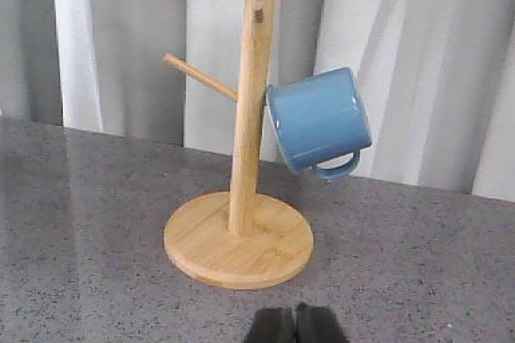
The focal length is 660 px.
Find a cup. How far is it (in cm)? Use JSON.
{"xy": [317, 114], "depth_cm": 49.1}
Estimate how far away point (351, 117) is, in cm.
49.2
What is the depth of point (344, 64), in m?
0.643
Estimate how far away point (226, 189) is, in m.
0.660
